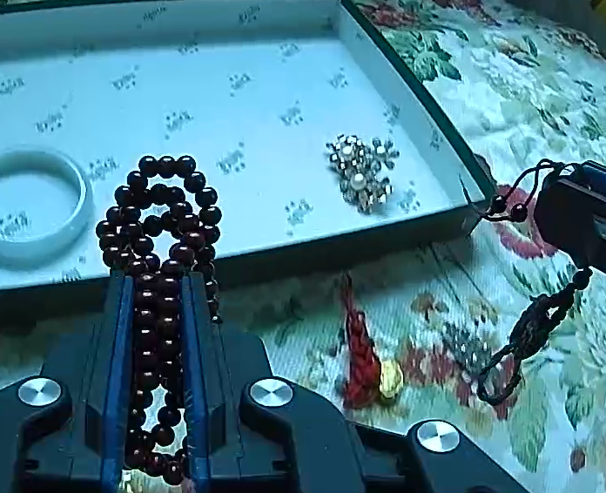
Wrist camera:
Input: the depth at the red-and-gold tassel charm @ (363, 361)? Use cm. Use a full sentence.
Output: The red-and-gold tassel charm @ (363, 361) is at a depth of 25.0 cm.
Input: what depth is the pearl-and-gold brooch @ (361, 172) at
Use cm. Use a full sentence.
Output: The camera is separated from the pearl-and-gold brooch @ (361, 172) by 31.2 cm.
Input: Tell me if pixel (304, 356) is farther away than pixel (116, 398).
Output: Yes
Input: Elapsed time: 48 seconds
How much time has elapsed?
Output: 48 seconds
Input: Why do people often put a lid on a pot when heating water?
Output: A lid keeps the heat in, so the water boils sooner.
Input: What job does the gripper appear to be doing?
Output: It seems to be picking up or moving a string of dark beads, perhaps to sort jewelry into or out of a box.
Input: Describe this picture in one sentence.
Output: A gripper holds a looped string of dark beads near a shallow box containing a pale bangle and a sparkly brooch, with a red knotted charm and a dark braided cord nearby.
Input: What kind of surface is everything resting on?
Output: A floral-patterned cloth
